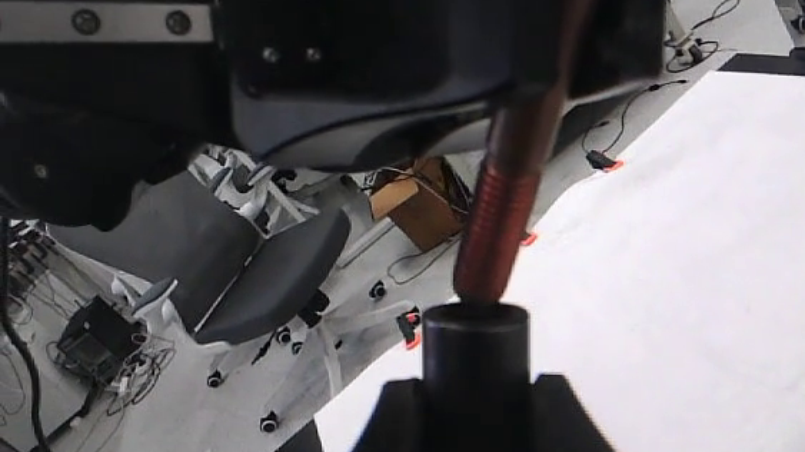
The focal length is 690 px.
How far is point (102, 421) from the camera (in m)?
3.384
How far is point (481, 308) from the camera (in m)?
0.111
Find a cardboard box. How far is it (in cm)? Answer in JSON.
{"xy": [418, 199], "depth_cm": 254.4}
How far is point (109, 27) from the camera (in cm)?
12.7
